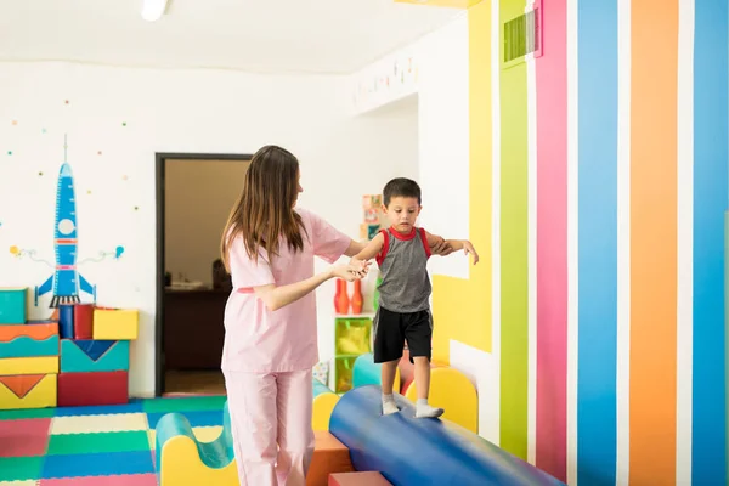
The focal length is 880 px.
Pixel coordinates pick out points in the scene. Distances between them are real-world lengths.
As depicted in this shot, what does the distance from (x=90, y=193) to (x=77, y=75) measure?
0.98 meters

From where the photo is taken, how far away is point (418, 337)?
3.63 meters

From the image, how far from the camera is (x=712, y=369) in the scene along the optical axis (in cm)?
310

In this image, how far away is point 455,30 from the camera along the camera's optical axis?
5.46m

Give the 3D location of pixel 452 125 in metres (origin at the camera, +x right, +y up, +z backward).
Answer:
(0.54, 0.72, -5.42)

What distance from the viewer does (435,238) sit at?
12.1ft

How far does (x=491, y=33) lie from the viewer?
4.84 meters

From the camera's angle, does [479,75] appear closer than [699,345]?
No

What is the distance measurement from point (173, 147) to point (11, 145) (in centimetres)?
129

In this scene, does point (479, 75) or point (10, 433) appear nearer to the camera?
point (479, 75)

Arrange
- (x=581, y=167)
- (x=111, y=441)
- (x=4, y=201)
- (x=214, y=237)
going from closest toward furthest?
(x=581, y=167), (x=111, y=441), (x=4, y=201), (x=214, y=237)

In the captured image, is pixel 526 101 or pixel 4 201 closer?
pixel 526 101

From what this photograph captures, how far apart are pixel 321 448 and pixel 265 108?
13.7 ft

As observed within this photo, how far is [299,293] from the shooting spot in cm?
301

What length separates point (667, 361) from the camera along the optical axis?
3287 mm

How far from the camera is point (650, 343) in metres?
3.37

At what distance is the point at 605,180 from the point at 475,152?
57.0 inches

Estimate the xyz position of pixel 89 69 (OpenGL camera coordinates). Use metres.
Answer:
(-2.29, 1.44, -7.30)

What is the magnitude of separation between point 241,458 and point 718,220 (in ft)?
6.22

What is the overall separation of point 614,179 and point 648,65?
0.48 metres

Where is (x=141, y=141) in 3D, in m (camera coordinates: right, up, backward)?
(-1.88, 0.86, -7.41)

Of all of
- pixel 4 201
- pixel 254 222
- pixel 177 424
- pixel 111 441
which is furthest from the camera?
pixel 4 201

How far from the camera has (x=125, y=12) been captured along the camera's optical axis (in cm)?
564
